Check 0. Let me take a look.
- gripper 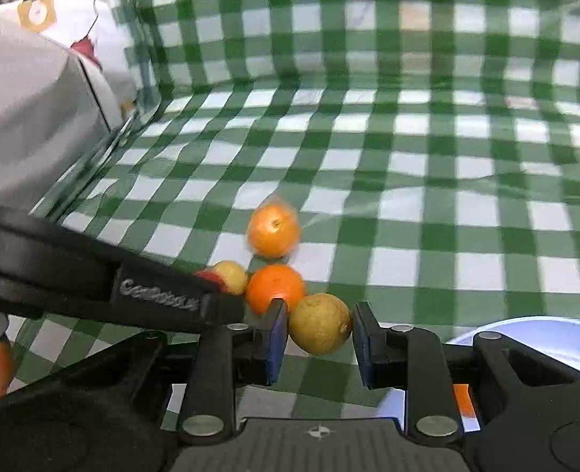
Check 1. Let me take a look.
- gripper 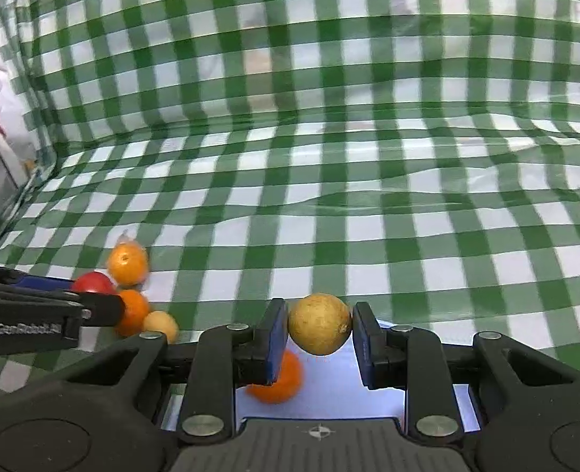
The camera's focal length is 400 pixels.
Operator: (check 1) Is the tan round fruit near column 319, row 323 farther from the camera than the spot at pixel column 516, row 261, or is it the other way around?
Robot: spot at pixel column 516, row 261
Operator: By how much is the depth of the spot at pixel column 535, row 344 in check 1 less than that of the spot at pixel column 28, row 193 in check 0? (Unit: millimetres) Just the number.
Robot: 101
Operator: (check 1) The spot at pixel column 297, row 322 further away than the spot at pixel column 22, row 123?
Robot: No
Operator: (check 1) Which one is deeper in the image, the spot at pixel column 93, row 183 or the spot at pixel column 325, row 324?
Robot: spot at pixel column 93, row 183
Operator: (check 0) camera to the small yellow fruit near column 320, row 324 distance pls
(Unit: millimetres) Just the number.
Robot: 131
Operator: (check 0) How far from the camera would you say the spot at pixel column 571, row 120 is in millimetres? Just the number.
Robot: 324
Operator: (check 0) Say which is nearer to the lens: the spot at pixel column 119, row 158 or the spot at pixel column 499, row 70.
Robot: spot at pixel column 499, row 70
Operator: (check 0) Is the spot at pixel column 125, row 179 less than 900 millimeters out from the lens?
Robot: Yes
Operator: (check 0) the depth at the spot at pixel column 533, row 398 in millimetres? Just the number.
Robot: 57
